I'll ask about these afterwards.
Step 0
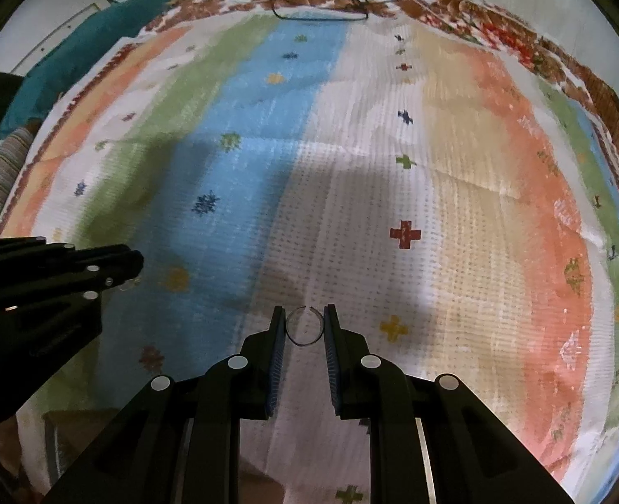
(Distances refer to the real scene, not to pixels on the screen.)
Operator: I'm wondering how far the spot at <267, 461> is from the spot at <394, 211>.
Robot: Around 17.7 centimetres, point to point.
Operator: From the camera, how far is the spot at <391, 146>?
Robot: The camera is 17.9 centimetres from the spot at <391, 146>.
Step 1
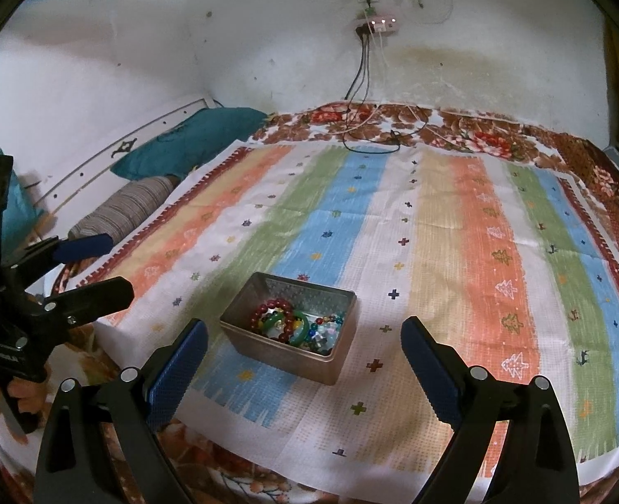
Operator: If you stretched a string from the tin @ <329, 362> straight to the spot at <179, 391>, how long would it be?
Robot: Approximately 17.4 centimetres.
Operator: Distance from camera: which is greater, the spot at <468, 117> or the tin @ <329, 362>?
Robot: the spot at <468, 117>
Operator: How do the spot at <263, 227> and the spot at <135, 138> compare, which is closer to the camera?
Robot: Should be the spot at <263, 227>.
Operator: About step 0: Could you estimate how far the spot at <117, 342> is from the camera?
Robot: Looks like 13.7 centimetres.
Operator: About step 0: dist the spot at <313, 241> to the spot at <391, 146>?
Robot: I get 10.0 centimetres.
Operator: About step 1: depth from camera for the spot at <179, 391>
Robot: Estimated at 7.5 centimetres.
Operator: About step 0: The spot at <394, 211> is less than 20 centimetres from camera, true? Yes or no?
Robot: Yes.
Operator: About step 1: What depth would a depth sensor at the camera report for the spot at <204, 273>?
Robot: Depth: 43.5 centimetres.
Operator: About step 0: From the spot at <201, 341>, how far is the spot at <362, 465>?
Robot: Close to 12.2 centimetres.
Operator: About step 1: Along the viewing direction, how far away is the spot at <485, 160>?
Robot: I'd estimate 60.8 centimetres.
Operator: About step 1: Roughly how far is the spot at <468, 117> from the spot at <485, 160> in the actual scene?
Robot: About 29.0 centimetres.
